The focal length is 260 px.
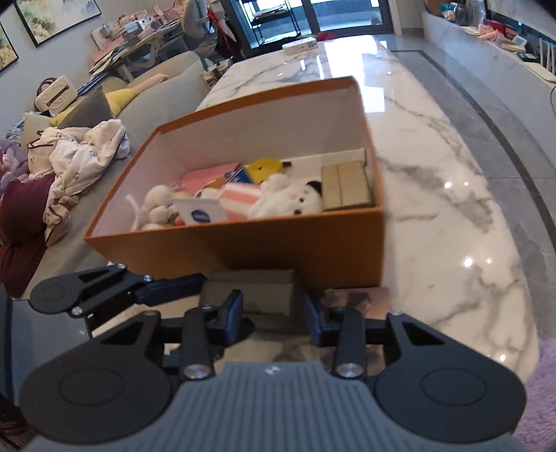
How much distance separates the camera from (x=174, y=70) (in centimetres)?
129.1

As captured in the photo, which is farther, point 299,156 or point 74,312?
point 299,156

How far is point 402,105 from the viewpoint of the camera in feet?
1.255

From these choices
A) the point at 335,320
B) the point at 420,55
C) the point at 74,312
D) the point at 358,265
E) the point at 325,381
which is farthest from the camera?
the point at 420,55

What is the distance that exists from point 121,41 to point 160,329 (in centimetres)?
240.9

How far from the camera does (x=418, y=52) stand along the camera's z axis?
4.691 ft

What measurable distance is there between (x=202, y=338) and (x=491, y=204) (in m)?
0.322

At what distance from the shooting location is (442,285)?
20.3 cm

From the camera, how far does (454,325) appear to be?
17.8 cm

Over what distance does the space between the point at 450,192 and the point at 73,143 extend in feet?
3.757

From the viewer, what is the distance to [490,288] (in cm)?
18.0

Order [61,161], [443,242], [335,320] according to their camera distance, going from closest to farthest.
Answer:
[335,320] → [443,242] → [61,161]

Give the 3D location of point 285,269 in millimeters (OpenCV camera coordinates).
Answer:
(8, 27, 203)

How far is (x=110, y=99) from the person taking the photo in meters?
1.054

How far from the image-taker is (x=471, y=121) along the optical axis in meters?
0.848

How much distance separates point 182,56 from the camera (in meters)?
1.321

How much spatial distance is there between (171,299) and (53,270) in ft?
2.374

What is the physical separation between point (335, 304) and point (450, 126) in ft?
1.117

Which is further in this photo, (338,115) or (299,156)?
(299,156)

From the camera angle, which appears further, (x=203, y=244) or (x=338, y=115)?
(x=338, y=115)

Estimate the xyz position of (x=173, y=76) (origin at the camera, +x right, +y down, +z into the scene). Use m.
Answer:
(-0.618, -0.963, 1.285)

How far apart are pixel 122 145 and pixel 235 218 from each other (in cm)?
86.2

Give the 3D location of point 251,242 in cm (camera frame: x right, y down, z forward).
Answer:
(-1.6, 0.5, 17.9)
